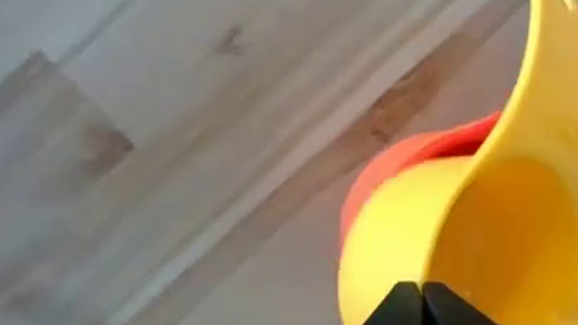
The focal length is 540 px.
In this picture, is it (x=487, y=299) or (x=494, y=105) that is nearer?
(x=487, y=299)

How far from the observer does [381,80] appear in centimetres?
20.7

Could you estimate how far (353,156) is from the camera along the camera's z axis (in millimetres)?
209

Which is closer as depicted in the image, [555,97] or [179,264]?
[555,97]

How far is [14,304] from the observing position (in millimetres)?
204

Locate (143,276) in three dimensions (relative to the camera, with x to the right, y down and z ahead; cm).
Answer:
(-5.3, 4.3, 20.7)

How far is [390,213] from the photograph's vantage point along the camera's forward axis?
13.2 centimetres

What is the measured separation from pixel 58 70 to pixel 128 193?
0.047 meters

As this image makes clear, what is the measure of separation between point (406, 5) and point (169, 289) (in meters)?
0.140

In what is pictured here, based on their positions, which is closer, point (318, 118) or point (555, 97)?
point (555, 97)

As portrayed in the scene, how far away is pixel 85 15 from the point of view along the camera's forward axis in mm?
198

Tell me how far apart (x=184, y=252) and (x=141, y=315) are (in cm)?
2.9

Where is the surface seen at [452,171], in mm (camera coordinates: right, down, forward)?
(40, 2, 127)

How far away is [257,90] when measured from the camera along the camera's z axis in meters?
0.204

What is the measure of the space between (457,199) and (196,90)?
0.114 m

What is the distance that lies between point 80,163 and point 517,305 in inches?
6.06

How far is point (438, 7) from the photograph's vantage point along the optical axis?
20.6cm

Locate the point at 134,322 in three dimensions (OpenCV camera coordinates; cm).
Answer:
(-5.7, 6.1, 20.8)

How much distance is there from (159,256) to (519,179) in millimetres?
136

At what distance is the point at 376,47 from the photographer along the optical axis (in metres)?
0.206

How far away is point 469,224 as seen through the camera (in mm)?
124
